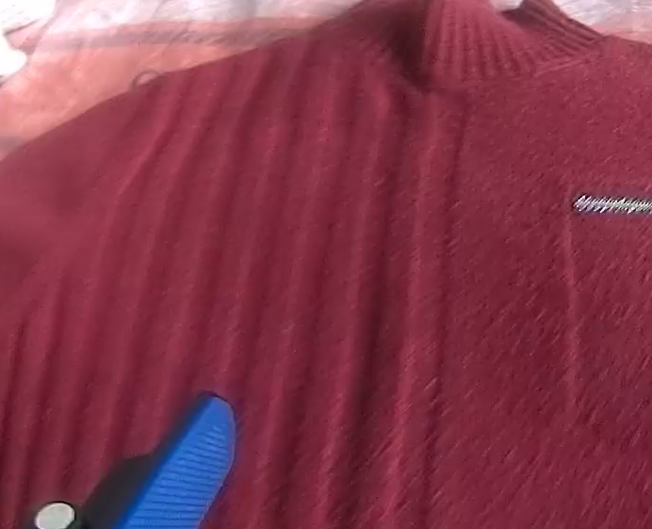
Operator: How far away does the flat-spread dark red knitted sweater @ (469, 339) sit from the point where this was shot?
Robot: 20.3 cm
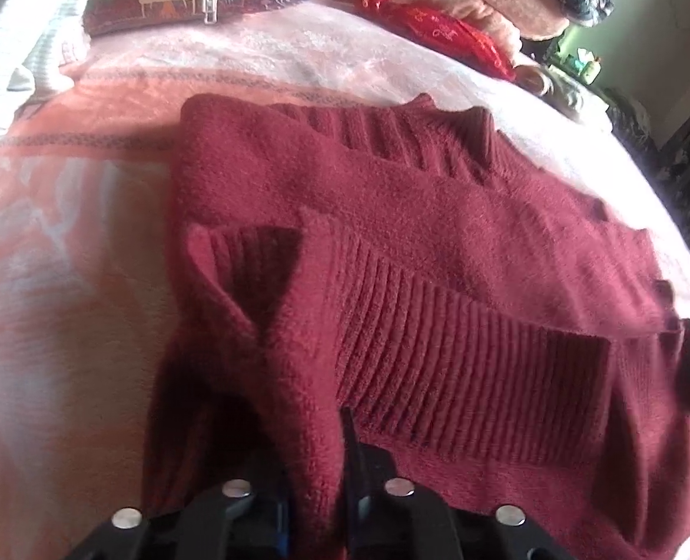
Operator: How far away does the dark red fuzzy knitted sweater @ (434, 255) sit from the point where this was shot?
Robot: 18.1 cm
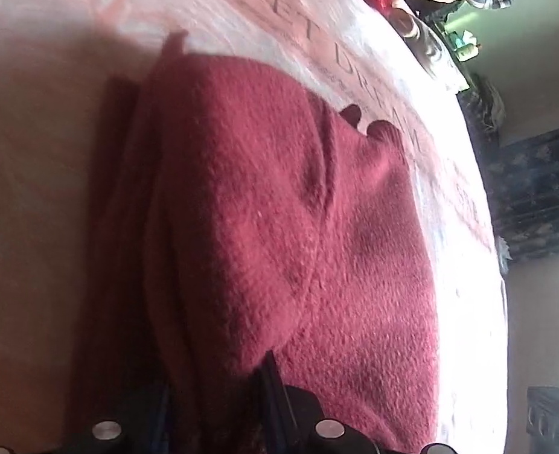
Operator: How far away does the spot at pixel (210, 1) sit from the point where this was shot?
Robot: 25.4 cm
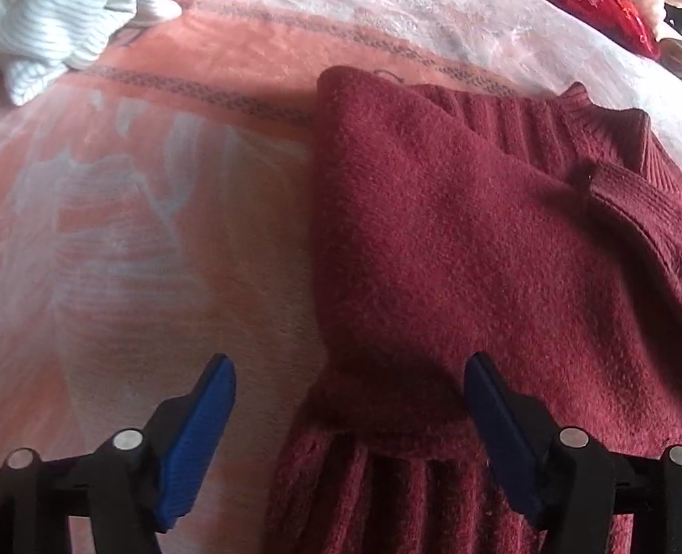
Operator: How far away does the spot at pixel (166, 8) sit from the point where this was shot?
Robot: 23.7 cm
